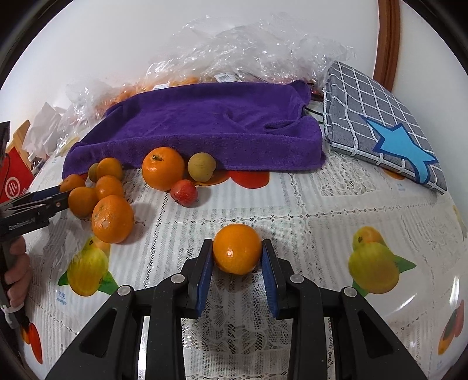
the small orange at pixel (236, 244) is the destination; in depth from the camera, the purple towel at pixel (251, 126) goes closer
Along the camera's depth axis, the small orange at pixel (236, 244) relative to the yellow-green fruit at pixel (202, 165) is closer.
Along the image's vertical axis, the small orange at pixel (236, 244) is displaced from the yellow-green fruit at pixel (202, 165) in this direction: down.
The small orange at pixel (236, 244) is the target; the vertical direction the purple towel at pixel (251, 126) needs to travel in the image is down.
